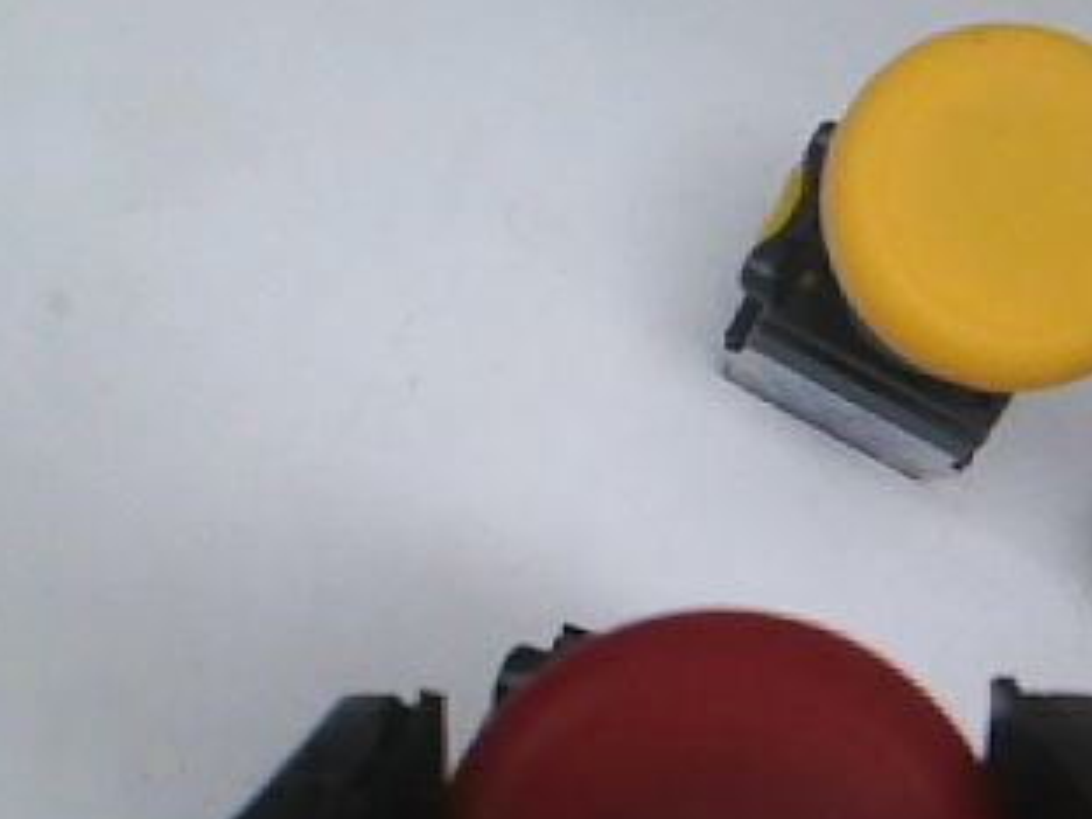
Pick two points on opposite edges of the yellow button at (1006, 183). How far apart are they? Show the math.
Physical span ≈ 3.7 cm
Edge pixels: (1006, 26), (1006, 390)
Span in the image = 390 - 26 = 364 px
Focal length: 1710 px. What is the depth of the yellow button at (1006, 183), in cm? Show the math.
Depth = focal length · physical span / span in the image = 1710 · 3.7 / 364 = 17.4 cm
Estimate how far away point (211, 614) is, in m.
0.231
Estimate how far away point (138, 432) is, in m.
0.234
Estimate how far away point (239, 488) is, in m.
0.234
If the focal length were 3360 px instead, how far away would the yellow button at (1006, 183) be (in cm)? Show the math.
Depth = focal length · physical span / span in the image = 3360 · 3.7 / 364 = 34.2 cm
